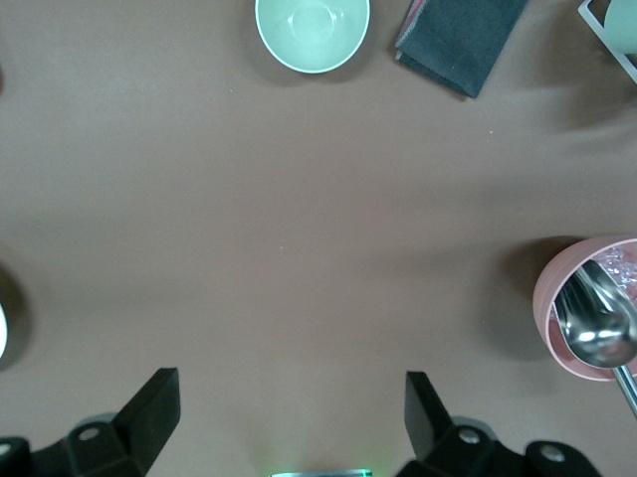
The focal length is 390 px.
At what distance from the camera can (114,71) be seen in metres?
0.464

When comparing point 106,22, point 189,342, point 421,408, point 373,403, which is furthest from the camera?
point 373,403

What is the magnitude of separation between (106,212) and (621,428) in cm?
87.9

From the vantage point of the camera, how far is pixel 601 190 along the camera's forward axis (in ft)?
1.712

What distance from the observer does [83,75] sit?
46.4cm

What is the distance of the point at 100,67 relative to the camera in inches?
18.18

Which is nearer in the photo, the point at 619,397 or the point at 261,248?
the point at 261,248

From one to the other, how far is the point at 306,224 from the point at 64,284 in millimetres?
357

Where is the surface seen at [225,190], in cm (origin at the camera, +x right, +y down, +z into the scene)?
(-12.6, -6.6, 51.0)

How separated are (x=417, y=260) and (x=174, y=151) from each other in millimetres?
359

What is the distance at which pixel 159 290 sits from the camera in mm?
550

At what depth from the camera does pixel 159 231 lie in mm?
524

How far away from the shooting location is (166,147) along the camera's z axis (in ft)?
1.613

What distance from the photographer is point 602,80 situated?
0.480 meters

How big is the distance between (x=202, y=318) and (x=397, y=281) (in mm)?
290

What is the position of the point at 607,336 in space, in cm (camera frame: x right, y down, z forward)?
(37.7, 12.7, 50.2)

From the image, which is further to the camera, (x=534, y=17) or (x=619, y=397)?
(x=619, y=397)

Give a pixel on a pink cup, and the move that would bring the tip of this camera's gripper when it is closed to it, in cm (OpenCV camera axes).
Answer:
(548, 295), offset (29.5, 1.0, 31.3)
